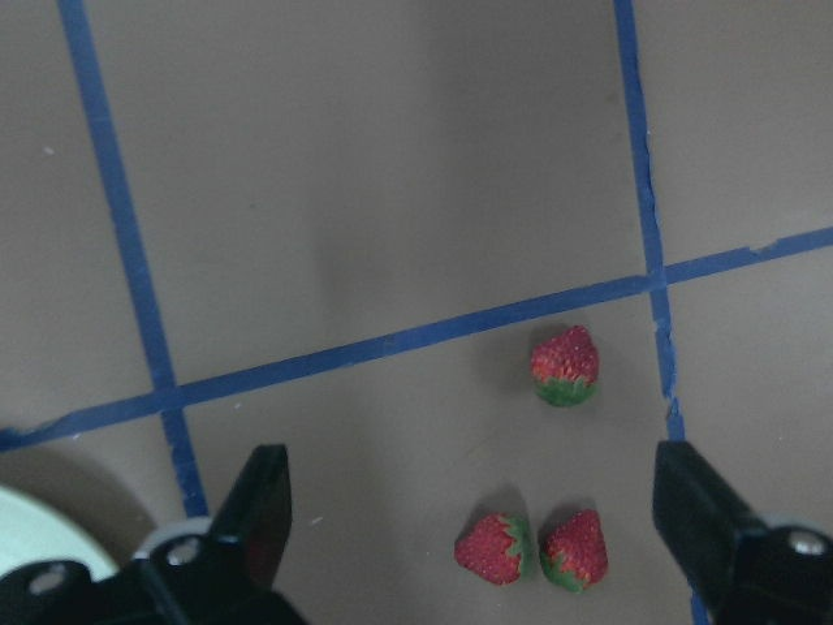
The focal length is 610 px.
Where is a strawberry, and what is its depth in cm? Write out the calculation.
Pixel: (496, 552)
Opposite edges: (475, 573), (527, 524)
Size in pixels = sqrt((527 - 475)**2 + (573 - 524)**2) = 71 px
Actual size ~ 3.3 cm
Distance = focal length * actual size / size in pixels = 610 * 3.3 / 71 = 28.4 cm
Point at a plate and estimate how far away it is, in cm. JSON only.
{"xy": [35, 533], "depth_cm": 24.9}
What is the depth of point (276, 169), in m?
0.26
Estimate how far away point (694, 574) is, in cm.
12.3
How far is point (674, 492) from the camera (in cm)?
13.2
